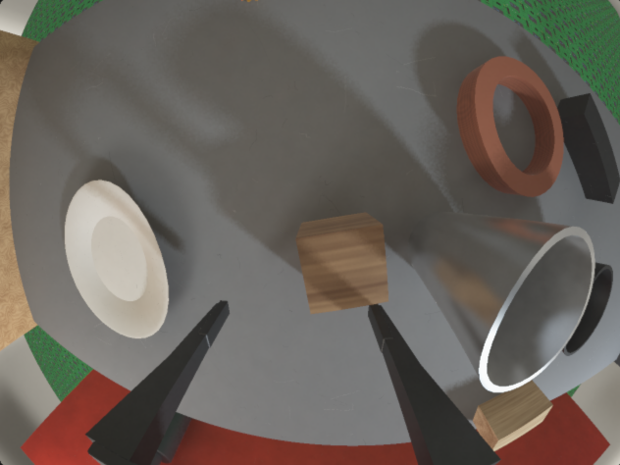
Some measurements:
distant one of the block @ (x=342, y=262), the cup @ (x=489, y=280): The block
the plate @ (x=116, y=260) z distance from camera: 16.6cm
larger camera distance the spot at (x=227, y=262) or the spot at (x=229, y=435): The spot at (x=229, y=435)
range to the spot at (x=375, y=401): 19.4cm
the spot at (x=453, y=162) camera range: 14.3cm
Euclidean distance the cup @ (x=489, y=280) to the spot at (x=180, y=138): 19.3cm
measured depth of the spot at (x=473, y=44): 11.9cm
